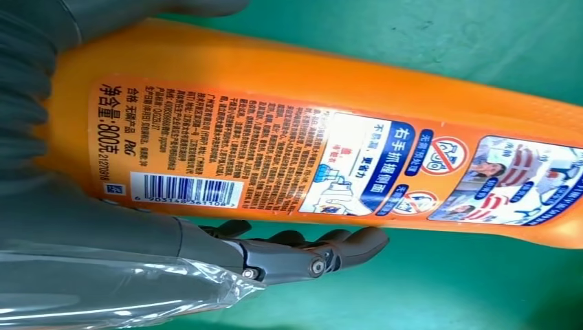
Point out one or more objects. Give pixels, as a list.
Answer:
- orange bottle [309, 103]

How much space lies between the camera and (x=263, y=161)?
0.387 ft

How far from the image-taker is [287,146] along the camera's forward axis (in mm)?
119
